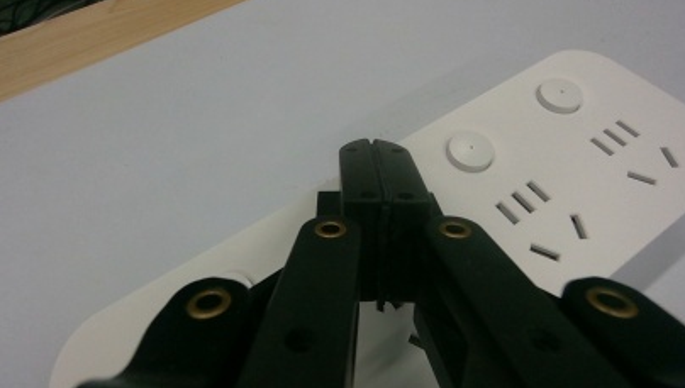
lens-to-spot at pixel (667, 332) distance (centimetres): 5.3
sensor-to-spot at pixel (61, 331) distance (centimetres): 12.6
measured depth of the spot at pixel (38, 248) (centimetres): 14.3
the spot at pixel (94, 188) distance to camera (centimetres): 15.6
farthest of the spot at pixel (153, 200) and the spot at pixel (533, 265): spot at pixel (153, 200)
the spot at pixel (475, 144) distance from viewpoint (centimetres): 11.8
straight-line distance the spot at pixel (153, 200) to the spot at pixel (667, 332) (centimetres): 16.0
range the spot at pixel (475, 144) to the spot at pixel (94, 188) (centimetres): 15.4
